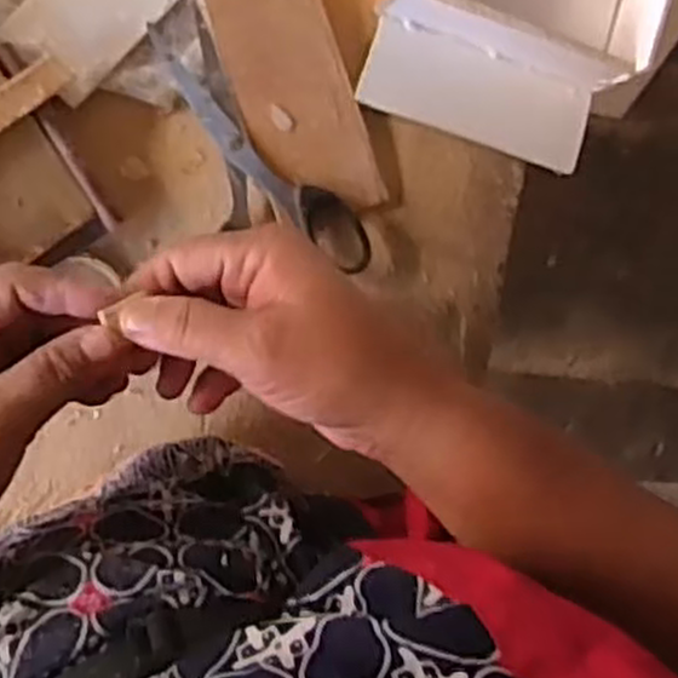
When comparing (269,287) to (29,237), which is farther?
(29,237)

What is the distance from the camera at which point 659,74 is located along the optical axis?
4.721 feet

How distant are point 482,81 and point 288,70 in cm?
11.4

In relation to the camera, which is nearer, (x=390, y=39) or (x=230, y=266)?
(x=230, y=266)

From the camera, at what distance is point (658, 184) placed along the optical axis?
1460 millimetres

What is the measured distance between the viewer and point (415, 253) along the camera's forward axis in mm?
503

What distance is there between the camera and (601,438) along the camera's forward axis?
1.441 meters

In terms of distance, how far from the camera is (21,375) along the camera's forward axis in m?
0.347

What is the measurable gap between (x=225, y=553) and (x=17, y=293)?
0.129m

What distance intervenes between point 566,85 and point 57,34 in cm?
25.7

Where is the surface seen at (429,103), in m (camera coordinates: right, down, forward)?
(0.048, -0.129, 0.531)

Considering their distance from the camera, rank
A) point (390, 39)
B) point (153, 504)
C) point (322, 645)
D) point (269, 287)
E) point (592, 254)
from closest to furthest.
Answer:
point (322, 645), point (269, 287), point (153, 504), point (390, 39), point (592, 254)

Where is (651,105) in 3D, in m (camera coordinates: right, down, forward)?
(0.451, -0.339, 1.443)

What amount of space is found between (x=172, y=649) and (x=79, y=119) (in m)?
0.262

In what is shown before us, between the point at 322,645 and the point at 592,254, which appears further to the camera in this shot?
the point at 592,254

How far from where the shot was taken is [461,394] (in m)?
0.366

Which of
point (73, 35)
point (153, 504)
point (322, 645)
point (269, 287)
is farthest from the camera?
point (73, 35)

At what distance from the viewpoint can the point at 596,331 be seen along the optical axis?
1458mm

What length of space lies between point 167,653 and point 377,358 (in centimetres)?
12.5

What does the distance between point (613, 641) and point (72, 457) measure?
0.284 metres

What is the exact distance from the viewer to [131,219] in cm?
46.9

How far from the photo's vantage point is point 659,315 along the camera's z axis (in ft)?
4.871

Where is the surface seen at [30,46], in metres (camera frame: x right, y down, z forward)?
(-0.146, -0.139, 0.444)
